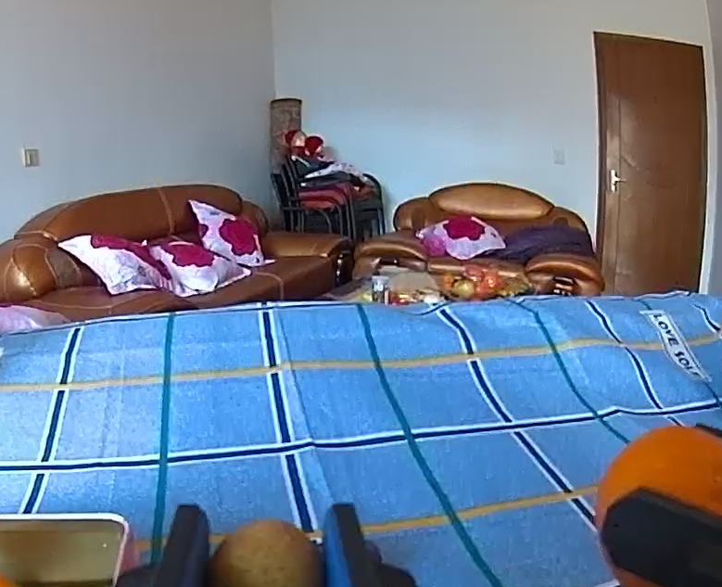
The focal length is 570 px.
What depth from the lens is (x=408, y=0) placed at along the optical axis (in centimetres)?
413.5

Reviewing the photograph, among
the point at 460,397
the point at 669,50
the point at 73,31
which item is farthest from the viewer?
the point at 669,50

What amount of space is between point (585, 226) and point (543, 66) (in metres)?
1.270

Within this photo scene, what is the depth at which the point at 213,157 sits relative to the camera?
381.9cm

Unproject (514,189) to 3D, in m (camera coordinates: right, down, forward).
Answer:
(1.103, -0.752, 3.900)

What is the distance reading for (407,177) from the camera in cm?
440.6

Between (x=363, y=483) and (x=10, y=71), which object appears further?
(x=10, y=71)

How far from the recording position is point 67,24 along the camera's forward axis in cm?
251.8

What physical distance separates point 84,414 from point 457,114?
424.1cm

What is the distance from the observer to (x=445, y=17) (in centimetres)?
408.2

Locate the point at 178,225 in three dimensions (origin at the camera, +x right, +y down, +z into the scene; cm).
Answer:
(-99.0, -39.0, 299.9)

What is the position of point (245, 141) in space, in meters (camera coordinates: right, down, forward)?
(-0.850, -1.183, 4.189)

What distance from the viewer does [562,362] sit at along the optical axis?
0.451 meters

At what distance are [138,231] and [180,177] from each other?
0.904 metres

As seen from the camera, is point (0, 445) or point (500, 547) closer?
point (500, 547)

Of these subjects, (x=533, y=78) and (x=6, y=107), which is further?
(x=533, y=78)

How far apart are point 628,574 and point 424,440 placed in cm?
25.3

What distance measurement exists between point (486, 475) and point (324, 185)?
12.628 feet

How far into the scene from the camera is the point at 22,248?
7.064ft

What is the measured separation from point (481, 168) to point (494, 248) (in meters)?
1.003

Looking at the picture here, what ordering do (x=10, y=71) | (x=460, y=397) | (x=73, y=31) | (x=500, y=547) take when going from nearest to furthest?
(x=500, y=547)
(x=460, y=397)
(x=10, y=71)
(x=73, y=31)

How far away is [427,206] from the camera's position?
398.1 cm

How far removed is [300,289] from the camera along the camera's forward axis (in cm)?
304.1
